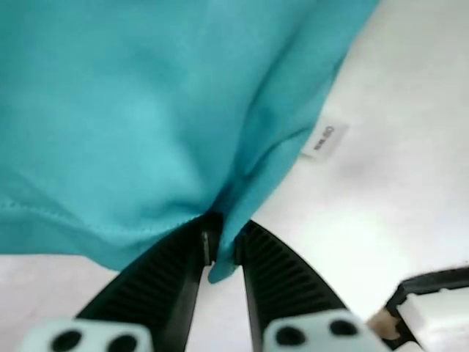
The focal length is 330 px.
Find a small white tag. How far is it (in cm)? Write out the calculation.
Location: (327, 133)
Edge pixels: (314, 157), (336, 119)
Span in pixels = √((336 - 314)² + (157 - 119)²) = 44 px
True span ≈ 1.3 cm
Distance from the camera = focal length × true span / span in pixels = 330 × 1.3 / 44 = 9.8 cm
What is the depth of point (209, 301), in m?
0.132
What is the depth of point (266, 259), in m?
0.102
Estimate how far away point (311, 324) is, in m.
0.074
